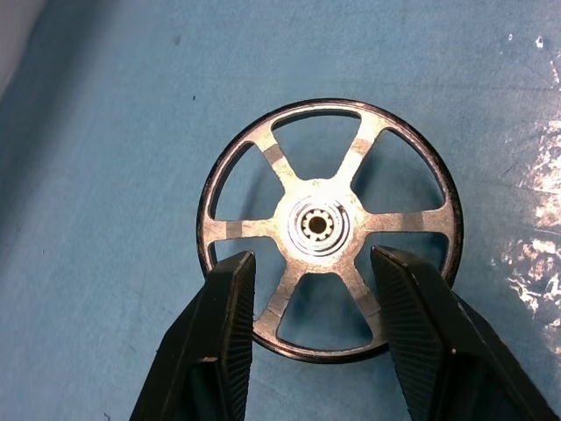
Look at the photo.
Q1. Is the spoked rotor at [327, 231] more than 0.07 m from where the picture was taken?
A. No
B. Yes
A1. B

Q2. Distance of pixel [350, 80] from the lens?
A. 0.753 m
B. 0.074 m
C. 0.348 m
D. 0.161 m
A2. D

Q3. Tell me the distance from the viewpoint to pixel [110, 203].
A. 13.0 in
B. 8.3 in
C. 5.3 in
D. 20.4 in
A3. B

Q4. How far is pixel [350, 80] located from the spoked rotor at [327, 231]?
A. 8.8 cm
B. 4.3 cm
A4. A

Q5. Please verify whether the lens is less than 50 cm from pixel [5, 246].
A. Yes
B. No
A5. A

